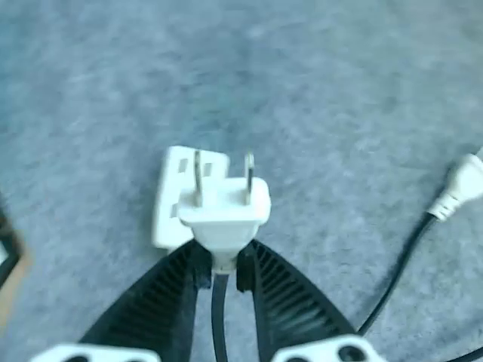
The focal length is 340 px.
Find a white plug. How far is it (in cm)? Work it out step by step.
Pixel: (225, 210)
Edges: (181, 220), (269, 210)
Span in the image = sqrt((269 - 181)^2 + (220 - 210)^2) = 89 px
Physical span ≈ 2.6 cm
Depth = focal length * physical span / span in the image = 340 * 2.6 / 89 = 9.9 cm
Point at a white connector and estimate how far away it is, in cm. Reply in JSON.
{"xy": [465, 179], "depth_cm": 18.8}
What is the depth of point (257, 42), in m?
0.194
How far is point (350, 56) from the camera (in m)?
0.199
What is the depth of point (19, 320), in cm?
16.5
